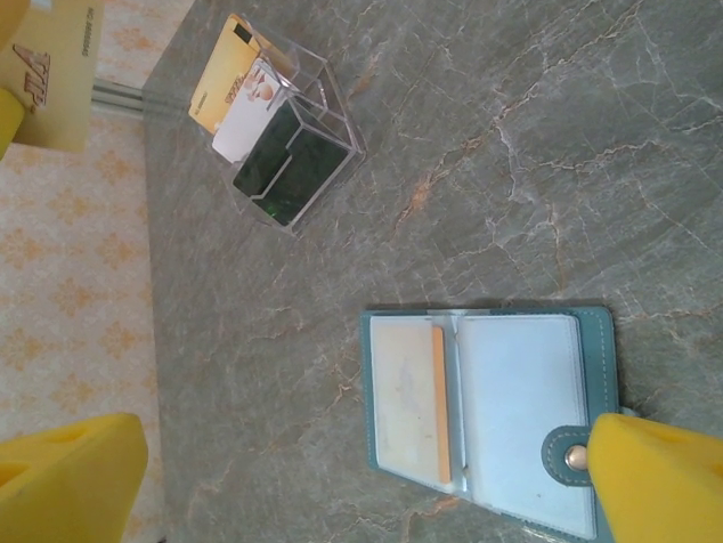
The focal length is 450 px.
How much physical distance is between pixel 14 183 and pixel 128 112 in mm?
207

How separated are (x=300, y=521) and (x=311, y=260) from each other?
21.7 centimetres

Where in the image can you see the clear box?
[294,151]

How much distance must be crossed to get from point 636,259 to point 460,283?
89 mm

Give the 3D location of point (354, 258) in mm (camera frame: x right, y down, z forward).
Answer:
(-5, -9, 315)

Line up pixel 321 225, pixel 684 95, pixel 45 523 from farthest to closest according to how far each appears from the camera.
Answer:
pixel 321 225, pixel 684 95, pixel 45 523

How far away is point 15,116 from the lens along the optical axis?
230mm

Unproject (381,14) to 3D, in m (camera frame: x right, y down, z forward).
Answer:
(0.013, -0.171, 0.292)

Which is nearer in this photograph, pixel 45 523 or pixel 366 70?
pixel 45 523

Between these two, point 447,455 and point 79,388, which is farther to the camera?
point 79,388

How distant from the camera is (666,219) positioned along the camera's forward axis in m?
0.172

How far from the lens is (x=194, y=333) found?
1.784 ft

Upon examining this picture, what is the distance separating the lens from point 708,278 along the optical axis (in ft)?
0.532

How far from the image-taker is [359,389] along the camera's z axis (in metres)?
0.311

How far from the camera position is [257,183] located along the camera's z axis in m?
0.333

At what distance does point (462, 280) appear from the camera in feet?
0.805

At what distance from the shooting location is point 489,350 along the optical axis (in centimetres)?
22.2

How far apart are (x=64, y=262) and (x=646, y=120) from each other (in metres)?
0.749

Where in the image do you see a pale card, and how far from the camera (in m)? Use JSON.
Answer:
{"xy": [400, 396], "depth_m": 0.268}

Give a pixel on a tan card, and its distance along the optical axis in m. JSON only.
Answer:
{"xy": [47, 67], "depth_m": 0.232}
